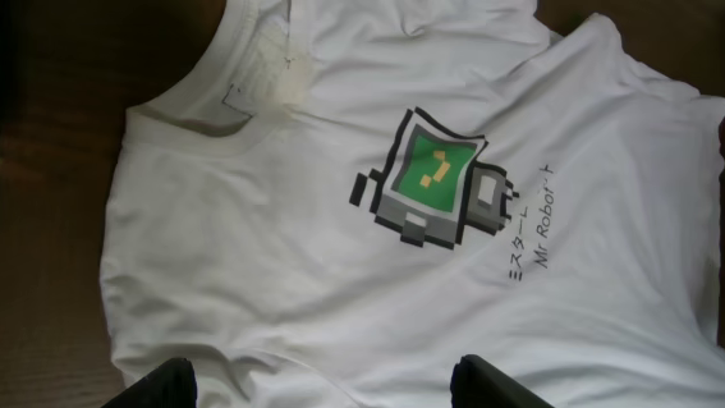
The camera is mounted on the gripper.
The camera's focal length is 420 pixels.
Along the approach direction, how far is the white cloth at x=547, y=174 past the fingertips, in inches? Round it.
Along where the gripper points, the separation between its tips and the white cloth at x=547, y=174 is 12 inches.
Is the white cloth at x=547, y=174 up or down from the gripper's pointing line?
To aim directly at the white cloth at x=547, y=174, the end effector must shift, in its own frame, down.
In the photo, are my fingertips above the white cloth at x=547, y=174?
No.
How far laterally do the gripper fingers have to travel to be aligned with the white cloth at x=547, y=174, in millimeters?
With respect to the gripper tips, the lateral displacement of the white cloth at x=547, y=174 is 215 millimeters to the right.
